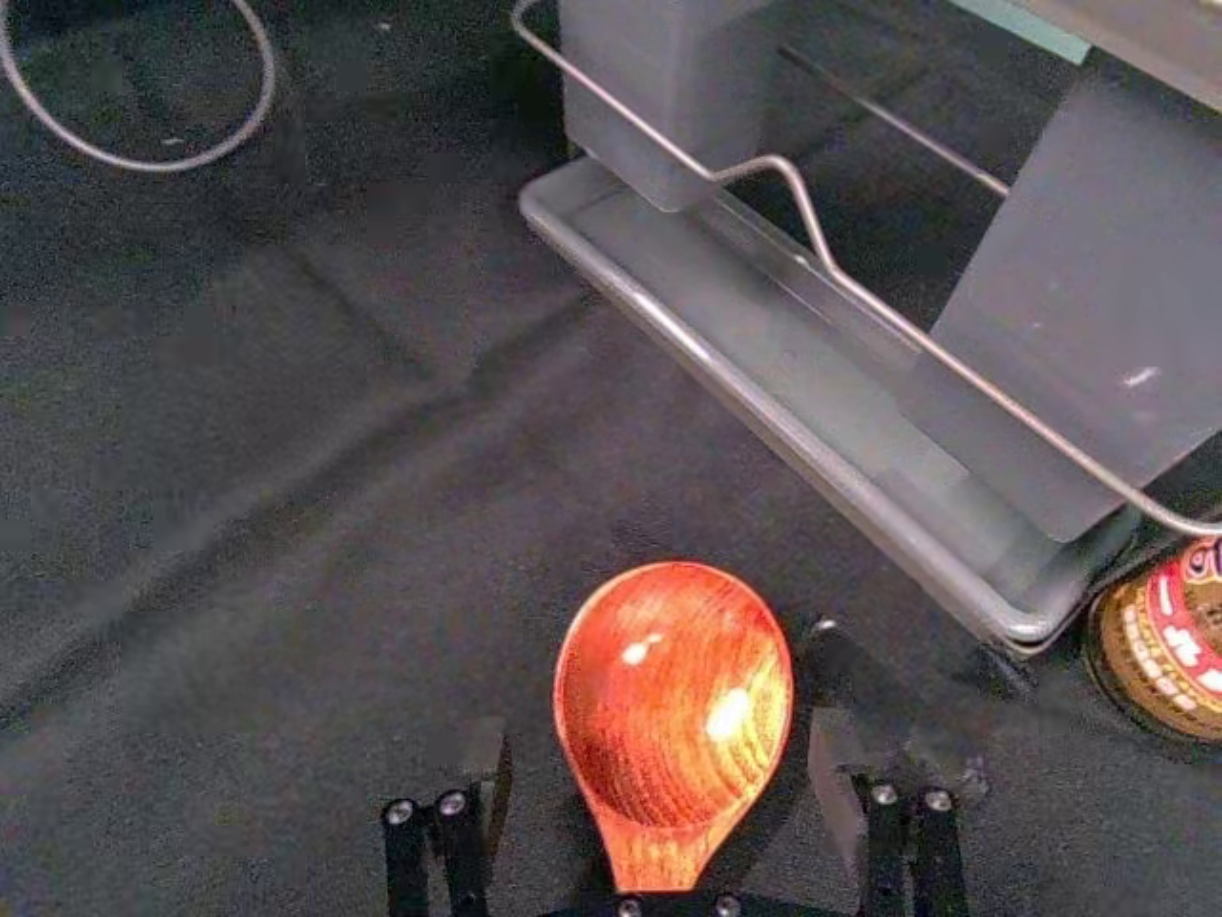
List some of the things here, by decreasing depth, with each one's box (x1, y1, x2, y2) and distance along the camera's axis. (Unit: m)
white ring: [0, 0, 277, 174]; 0.288 m
gray dish rack: [512, 0, 1222, 657]; 0.265 m

